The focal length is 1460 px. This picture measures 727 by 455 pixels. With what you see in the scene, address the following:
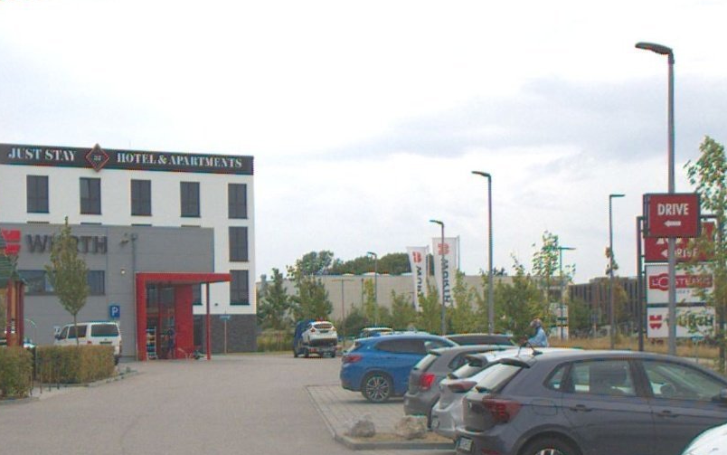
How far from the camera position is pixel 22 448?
2133 cm

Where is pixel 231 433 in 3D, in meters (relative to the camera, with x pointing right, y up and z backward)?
(-2.24, -3.34, -24.65)

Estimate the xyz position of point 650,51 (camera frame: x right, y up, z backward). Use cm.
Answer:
(450, 263, -2400)

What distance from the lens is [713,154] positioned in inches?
1357

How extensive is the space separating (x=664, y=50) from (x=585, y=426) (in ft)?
34.0

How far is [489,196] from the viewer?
1786 inches

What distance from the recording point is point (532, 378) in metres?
14.9

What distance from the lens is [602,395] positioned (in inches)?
589

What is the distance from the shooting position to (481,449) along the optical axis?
1492 cm

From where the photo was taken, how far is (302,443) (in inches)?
885

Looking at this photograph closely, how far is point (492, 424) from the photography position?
49.2 ft

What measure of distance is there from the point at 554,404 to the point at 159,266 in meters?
62.6

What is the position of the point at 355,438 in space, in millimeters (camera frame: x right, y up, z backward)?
(-111, -3109, -22567)

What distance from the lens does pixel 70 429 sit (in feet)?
83.6
